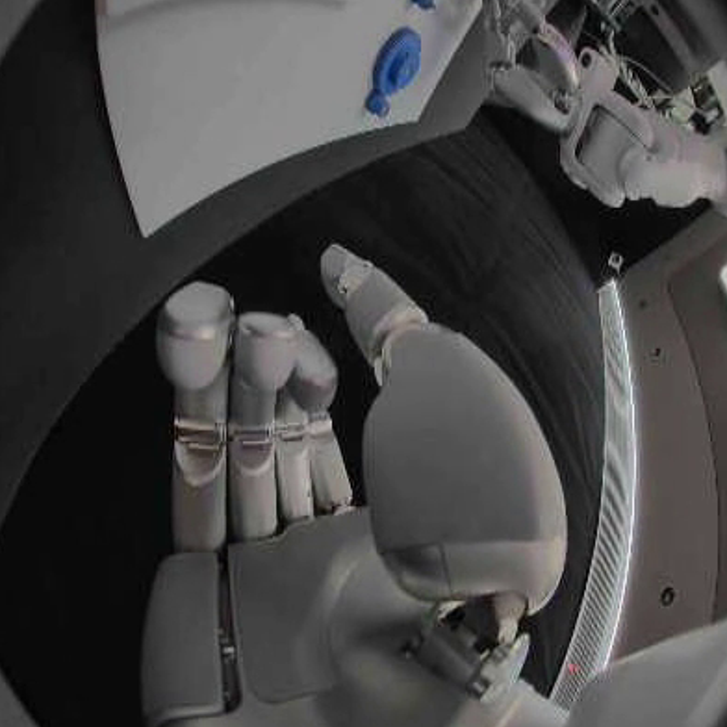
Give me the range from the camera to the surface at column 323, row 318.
The surface at column 323, row 318 is at a depth of 27.6 inches.

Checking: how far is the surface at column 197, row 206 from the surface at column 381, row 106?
A string stretched from the surface at column 197, row 206 to the surface at column 381, row 106 would measure 7.3 inches.

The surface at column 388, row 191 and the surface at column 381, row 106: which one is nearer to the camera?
Of the surface at column 388, row 191 and the surface at column 381, row 106, the one in front from the camera's view is the surface at column 381, row 106.

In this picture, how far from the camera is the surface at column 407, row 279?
The surface at column 407, row 279 lies at roughly 34.6 inches from the camera.

